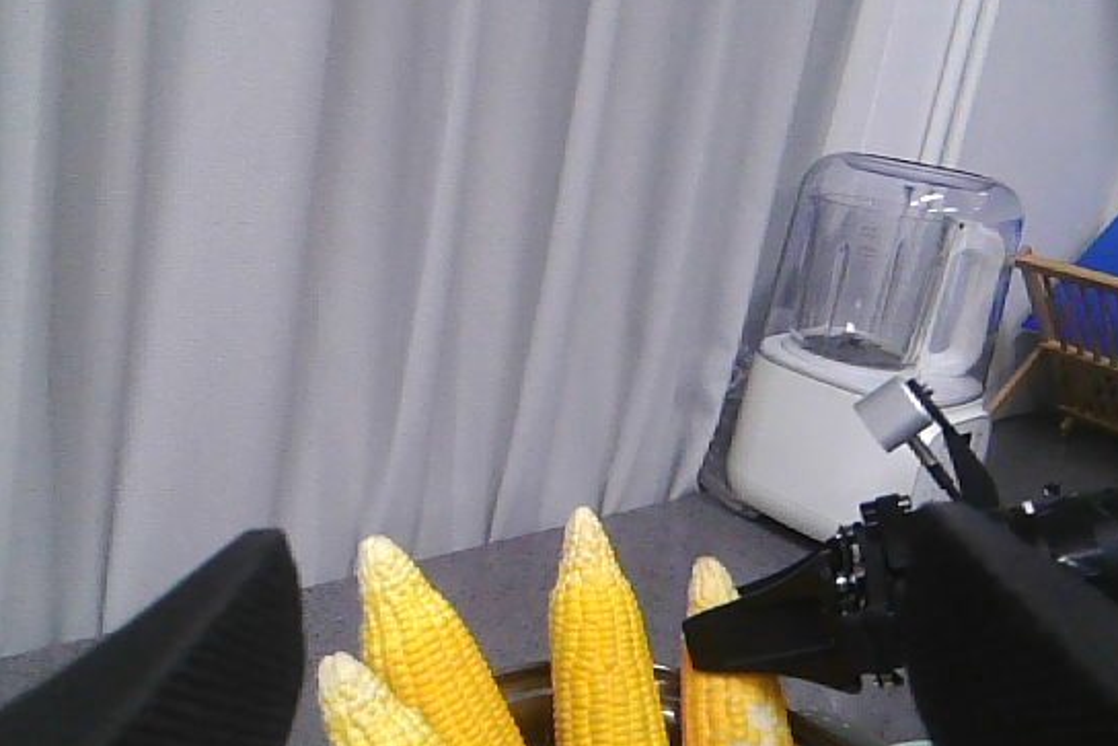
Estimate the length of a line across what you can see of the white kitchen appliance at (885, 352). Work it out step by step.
True size ≈ 21.6 cm
Edge pixels: (768, 322), (985, 379)
Size in the image = √((985 - 768)² + (379 - 322)²) = 224 px
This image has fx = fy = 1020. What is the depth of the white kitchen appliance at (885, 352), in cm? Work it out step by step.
Depth = focal length · true size / size in the image = 1020 · 21.6 / 224 = 98.4 cm
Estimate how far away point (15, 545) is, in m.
0.598
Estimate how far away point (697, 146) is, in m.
0.882
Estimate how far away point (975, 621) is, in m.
0.094
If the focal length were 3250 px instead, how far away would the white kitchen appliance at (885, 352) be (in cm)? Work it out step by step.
Depth = focal length · true size / size in the image = 3250 · 21.6 / 224 = 313.4 cm
